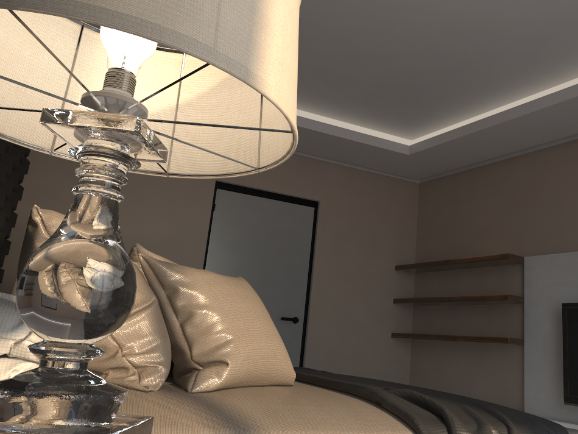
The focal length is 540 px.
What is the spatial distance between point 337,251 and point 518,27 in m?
2.64

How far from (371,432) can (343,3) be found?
2477 mm

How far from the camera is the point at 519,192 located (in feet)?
14.4

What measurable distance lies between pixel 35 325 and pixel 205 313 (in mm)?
1003

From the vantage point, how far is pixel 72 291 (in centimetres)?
59

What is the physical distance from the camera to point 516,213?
4.38m

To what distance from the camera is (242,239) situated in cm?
483

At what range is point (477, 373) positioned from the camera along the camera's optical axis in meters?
4.40

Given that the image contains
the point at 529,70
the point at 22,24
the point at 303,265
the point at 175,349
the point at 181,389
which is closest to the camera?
the point at 22,24

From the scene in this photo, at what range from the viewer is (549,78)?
139 inches

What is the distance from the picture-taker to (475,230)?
186 inches

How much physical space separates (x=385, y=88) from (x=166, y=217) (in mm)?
2080

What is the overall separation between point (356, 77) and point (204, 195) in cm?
170

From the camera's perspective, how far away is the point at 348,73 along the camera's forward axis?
3.85 meters

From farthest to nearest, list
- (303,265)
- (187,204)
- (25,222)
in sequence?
(303,265) → (187,204) → (25,222)

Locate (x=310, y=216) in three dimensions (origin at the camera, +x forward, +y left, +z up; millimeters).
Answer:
(5098, -206, 9)

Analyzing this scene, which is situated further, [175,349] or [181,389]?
[175,349]

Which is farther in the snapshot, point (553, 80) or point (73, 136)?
point (553, 80)

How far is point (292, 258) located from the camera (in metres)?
4.96

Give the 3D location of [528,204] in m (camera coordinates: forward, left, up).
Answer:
(4.29, -1.99, 0.10)

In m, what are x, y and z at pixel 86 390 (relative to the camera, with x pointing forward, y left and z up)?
(0.58, 0.21, -0.18)

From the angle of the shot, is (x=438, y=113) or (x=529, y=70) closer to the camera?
(x=529, y=70)

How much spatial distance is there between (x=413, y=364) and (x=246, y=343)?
153 inches
